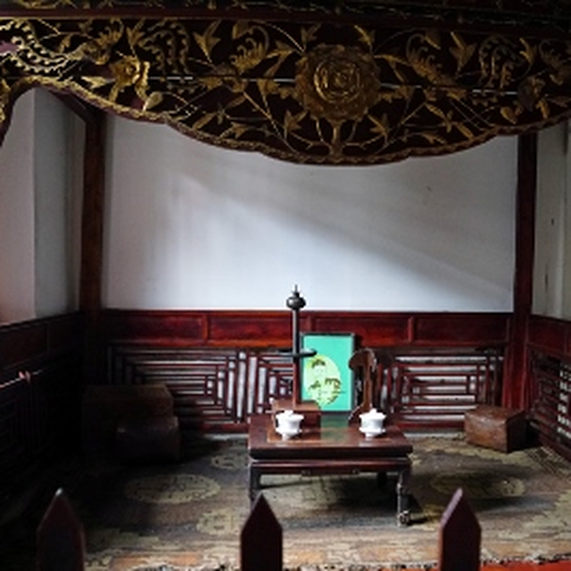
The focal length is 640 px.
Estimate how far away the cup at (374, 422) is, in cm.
248.7
